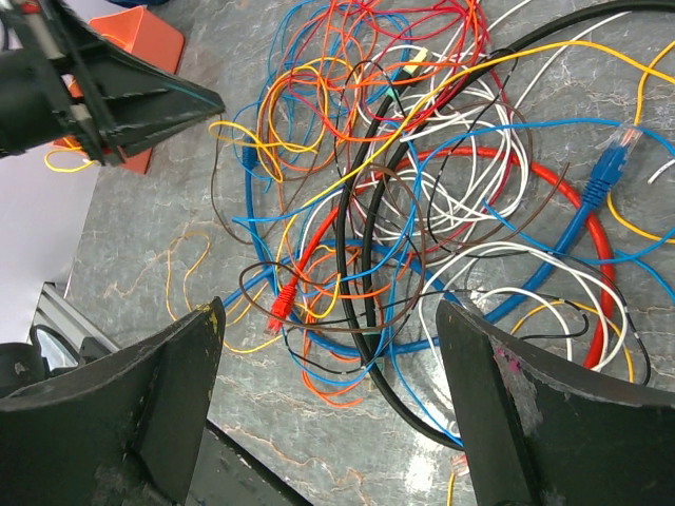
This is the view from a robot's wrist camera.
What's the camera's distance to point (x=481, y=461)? Maybe 4.1 inches.
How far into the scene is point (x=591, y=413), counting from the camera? 2.4 inches or so.
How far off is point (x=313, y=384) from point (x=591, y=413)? It's about 11.1 inches.
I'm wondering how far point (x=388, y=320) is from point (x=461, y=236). 2.9 inches or so.
